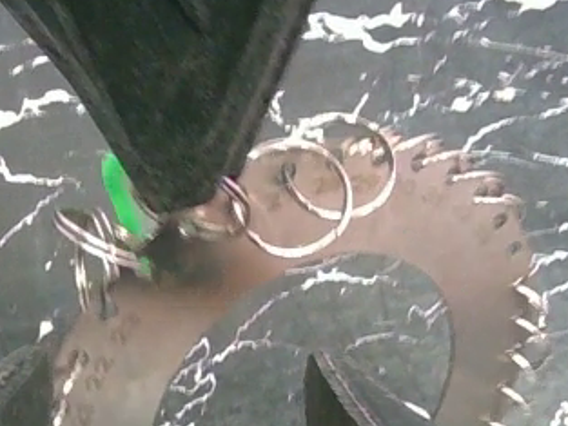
How far away does the point at (313, 44) sit from the point where this was shot (inches)? -> 14.1 inches
Please give distance of the point at (196, 312) from the point at (563, 301). [inches] -> 7.2 inches
Can you tell how far the point at (563, 301) is from the camera (inches)? -> 11.6 inches
From the camera's point of view, which is nearer: the point at (196, 312) or the point at (539, 209)? -> the point at (196, 312)
Nearer to camera: the point at (133, 73), or the point at (77, 133)? -> the point at (133, 73)
Please estimate how far the point at (77, 133) lies from the point at (313, 44). [inches] -> 4.5 inches
For this image, determine the depth of the point at (512, 178). [inches] -> 12.9 inches
